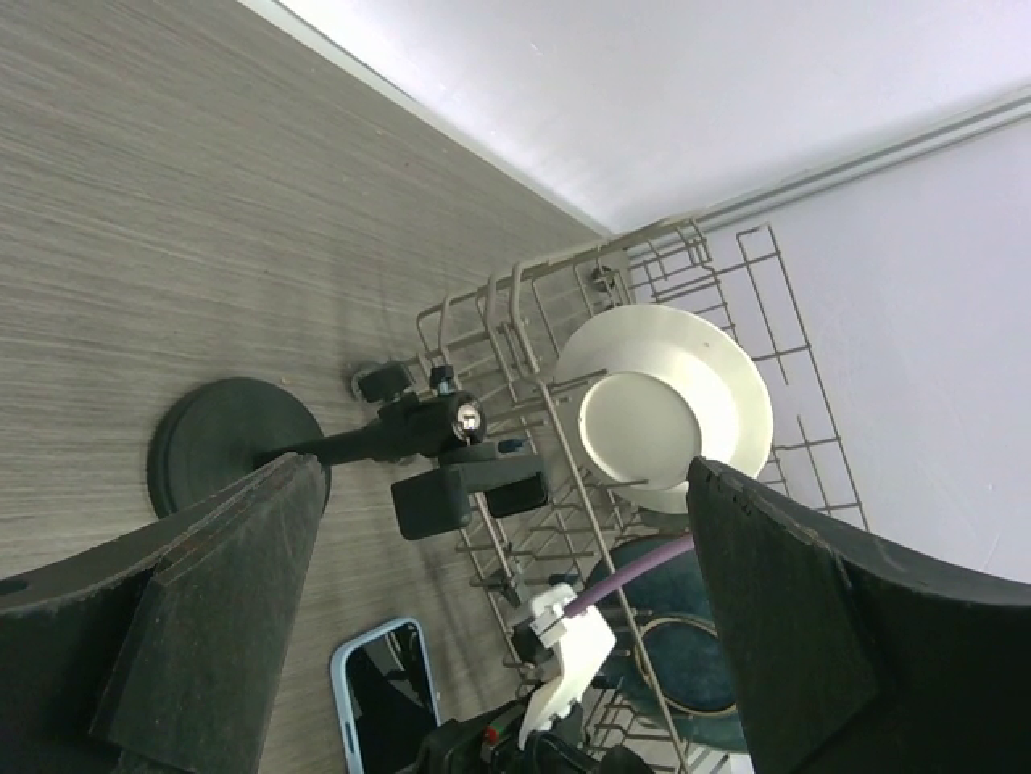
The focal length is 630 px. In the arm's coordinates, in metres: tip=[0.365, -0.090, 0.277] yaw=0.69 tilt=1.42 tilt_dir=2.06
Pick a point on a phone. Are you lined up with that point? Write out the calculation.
Phone: pixel (384, 692)
Where the gripper would land if lowered vertically: (53, 574)
Offset right in the image ≈ 0.208 m
Offset up in the image ≈ -0.050 m
Image right, in the arm's axes = (cos(yaw), sin(yaw)) = (cos(0.69), sin(0.69)) = (0.771, 0.637)
Image up, in the arm's axes = (-sin(yaw), cos(yaw)) = (-0.637, 0.771)
Move = offset right · image right + offset up · image up = 0.208 · (0.771, 0.637) + (-0.050) · (-0.637, 0.771) = (0.192, 0.094) m
Target = tip + move = (0.365, -0.090) + (0.192, 0.094) = (0.557, 0.004) m
Length of the move = √(0.192² + 0.094²) = 0.214 m
Lined up (within 0.02 m)? 0.214 ≥ 0.02, so no
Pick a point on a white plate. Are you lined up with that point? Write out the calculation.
White plate: pixel (679, 395)
Where the gripper would land if lowered vertically: (53, 574)
Offset right in the image ≈ 0.343 m
Offset up in the image ≈ 0.169 m
Image right, in the arm's axes = (cos(yaw), sin(yaw)) = (cos(0.69), sin(0.69)) = (0.771, 0.637)
Image up, in the arm's axes = (-sin(yaw), cos(yaw)) = (-0.637, 0.771)
Move = offset right · image right + offset up · image up = 0.343 · (0.771, 0.637) + 0.169 · (-0.637, 0.771) = (0.157, 0.349) m
Target = tip + move = (0.365, -0.090) + (0.157, 0.349) = (0.522, 0.259) m
Length of the move = √(0.157² + 0.349²) = 0.383 m
Lined up (within 0.02 m)? 0.383 ≥ 0.02, so no
